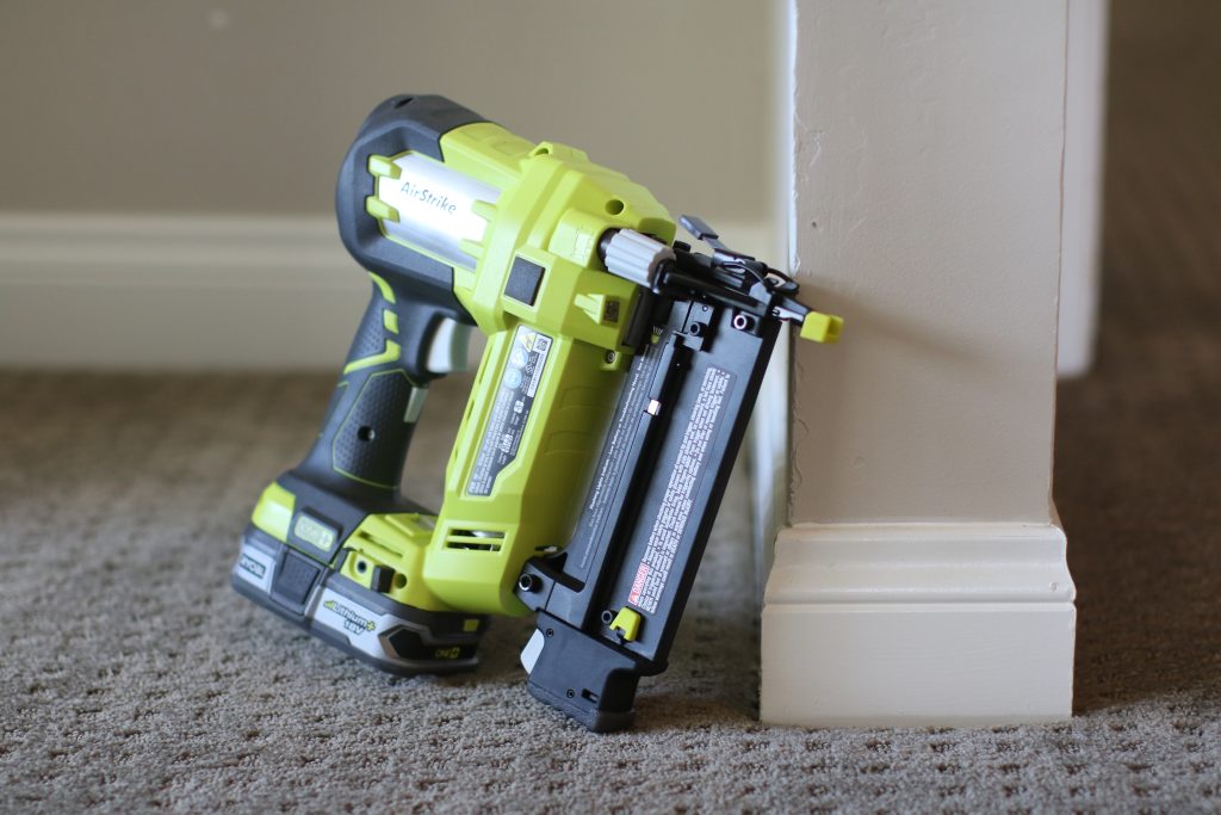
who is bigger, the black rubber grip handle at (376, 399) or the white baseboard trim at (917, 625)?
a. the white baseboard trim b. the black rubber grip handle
a. the white baseboard trim
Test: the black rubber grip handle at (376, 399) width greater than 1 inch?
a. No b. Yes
b. Yes
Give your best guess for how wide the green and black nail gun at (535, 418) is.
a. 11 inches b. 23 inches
a. 11 inches
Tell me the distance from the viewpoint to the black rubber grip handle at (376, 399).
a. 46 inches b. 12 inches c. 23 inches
a. 46 inches
